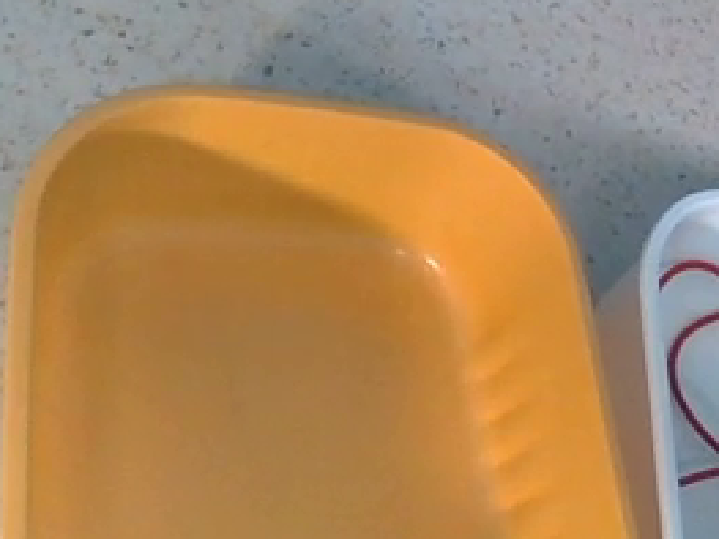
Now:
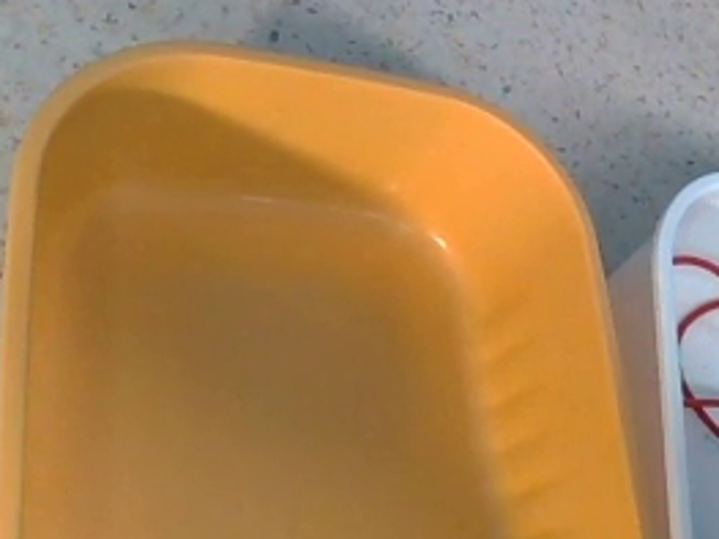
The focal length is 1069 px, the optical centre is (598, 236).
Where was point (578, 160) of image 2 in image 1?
[569, 178]
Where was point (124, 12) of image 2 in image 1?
[122, 53]
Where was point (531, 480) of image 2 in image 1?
[526, 493]
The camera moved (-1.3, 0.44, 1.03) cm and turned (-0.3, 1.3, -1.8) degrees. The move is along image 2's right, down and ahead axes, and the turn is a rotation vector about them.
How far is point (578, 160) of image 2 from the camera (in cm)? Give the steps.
Same point in image 1: (569, 178)
Lens distortion: small
With the camera's turn undone = (569, 178) rotated by (0.3, -1.3, 1.8) degrees = (547, 171)
Parallax in x = 547 − 578 = -31 px
Pixels from centre = 547 − 598 = -51 px
Depth = (focal length × move right − pixels from centre × move ahead) ÷ parallax = (1069 × (-1.3) − (-51) × 1.03) ÷ (-31) = (-1389.7 − (-52.53)) ÷ (-31) = -1337.17 ÷ (-31) = 43.1 cm
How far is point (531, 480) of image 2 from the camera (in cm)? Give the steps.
Same point in image 1: (526, 493)
Lens distortion: small
With the camera's turn undone = (526, 493) rotated by (0.3, -1.3, 1.8) degrees = (494, 485)
Parallax in x = 494 − 531 = -37 px
Pixels from centre = 494 − 598 = -104 px
Depth = (focal length × move right − pixels from centre × move ahead) ÷ parallax = (1069 × (-1.3) − (-104) × 1.03) ÷ (-37) = (-1389.7 − (-107.12)) ÷ (-37) = -1282.58 ÷ (-37) = 34.7 cm
